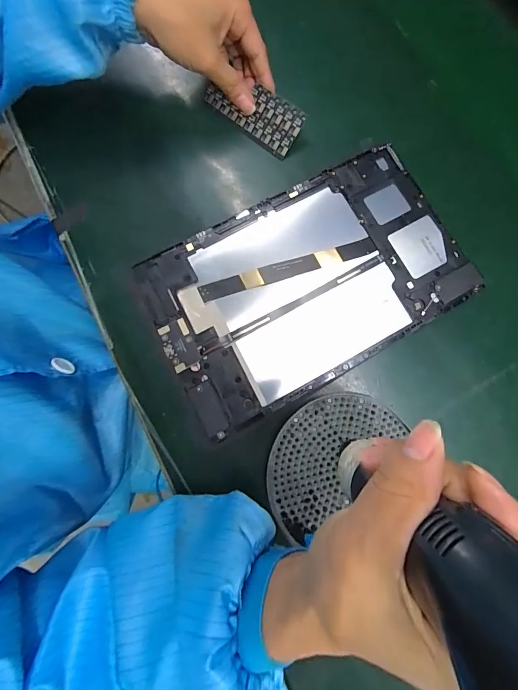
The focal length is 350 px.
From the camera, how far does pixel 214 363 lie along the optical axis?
0.270m

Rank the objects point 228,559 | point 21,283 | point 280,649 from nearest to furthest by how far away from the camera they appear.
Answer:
point 280,649 → point 228,559 → point 21,283

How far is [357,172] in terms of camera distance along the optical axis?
26.4 cm

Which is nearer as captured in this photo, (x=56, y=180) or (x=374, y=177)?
(x=374, y=177)

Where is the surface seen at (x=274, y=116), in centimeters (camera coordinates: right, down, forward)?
(1.5, -21.1, 28.5)

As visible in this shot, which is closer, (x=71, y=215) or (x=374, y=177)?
(x=374, y=177)

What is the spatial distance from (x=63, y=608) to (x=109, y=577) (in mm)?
27

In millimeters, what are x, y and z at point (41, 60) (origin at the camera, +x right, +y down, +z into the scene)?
(-158, -213, 245)

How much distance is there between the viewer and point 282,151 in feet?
0.967

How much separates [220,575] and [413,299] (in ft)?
0.690

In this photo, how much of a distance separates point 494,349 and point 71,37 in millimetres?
400

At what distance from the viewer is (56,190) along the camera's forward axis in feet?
1.055

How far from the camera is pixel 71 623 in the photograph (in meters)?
0.269

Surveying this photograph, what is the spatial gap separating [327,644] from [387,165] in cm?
30.4

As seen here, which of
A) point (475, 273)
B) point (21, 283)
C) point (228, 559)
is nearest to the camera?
point (228, 559)

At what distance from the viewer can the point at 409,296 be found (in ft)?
0.840

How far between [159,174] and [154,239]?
0.232ft

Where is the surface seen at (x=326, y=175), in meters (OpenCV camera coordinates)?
(0.058, -0.145, 0.267)

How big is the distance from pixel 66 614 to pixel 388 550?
0.757 feet

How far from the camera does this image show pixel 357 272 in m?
0.261

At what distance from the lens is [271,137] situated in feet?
0.962

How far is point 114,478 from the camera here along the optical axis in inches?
15.24
